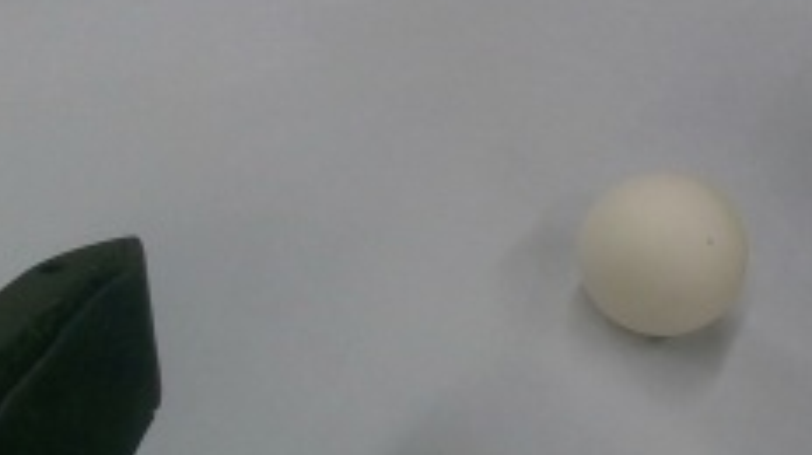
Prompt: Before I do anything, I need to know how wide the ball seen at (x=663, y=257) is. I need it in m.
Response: 0.04

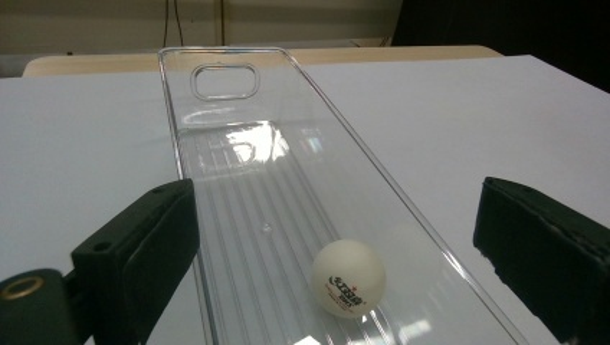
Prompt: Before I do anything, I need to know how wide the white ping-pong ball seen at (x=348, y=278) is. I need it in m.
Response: 0.04

